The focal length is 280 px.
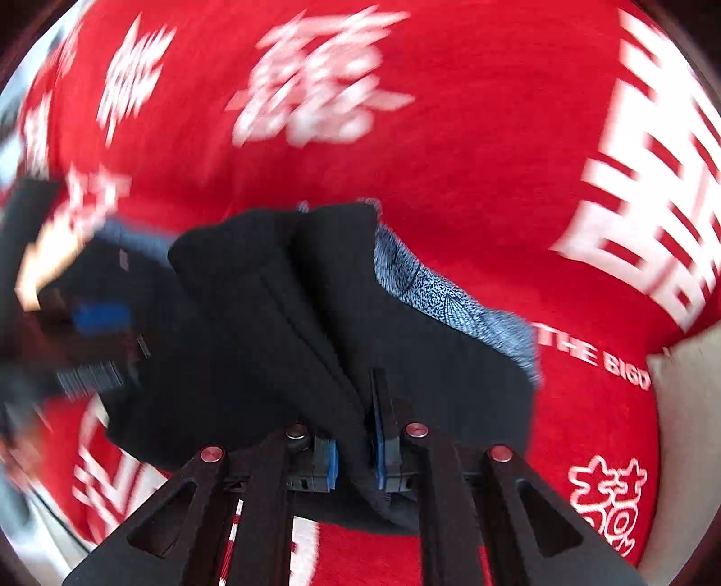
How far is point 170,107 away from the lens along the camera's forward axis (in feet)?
0.72

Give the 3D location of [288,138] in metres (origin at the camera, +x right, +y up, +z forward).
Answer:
(-0.061, 0.156, 0.218)

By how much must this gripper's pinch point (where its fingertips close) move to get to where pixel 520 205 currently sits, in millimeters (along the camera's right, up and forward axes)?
(143, 124, 68)

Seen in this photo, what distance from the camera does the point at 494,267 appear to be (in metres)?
0.27

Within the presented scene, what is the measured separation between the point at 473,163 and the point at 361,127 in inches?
3.79

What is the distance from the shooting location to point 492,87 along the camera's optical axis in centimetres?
14.0

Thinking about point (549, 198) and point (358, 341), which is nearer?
point (358, 341)

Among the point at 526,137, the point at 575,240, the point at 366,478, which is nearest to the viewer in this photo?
the point at 366,478

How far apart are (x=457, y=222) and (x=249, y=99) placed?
0.24 meters

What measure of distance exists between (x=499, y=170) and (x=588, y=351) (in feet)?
0.72

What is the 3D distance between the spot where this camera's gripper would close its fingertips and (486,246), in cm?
20.1

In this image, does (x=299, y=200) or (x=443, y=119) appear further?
(x=299, y=200)

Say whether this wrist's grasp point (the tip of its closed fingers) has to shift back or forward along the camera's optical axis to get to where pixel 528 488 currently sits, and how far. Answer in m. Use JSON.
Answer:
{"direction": "back", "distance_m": 0.079}

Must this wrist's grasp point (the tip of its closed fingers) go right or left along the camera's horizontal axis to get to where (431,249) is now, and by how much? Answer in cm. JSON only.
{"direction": "right", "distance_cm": 7.9}

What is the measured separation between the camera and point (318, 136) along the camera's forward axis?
210 millimetres

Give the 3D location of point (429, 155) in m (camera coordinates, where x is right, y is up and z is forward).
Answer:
(0.061, 0.122, 0.194)

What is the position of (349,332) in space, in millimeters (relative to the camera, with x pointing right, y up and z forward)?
(-2, -10, 110)

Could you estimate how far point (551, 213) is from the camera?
189 millimetres

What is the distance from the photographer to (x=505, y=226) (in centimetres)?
22.1

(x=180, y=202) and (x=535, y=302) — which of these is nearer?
(x=535, y=302)

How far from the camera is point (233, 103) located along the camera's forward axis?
0.21 m

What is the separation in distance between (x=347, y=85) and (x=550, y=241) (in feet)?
0.75

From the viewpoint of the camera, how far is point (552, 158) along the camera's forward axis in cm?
15.7

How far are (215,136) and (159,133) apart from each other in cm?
11.5

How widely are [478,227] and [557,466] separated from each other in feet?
0.76

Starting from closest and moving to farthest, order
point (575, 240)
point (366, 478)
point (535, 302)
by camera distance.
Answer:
1. point (366, 478)
2. point (575, 240)
3. point (535, 302)

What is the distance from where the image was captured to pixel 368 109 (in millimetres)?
182
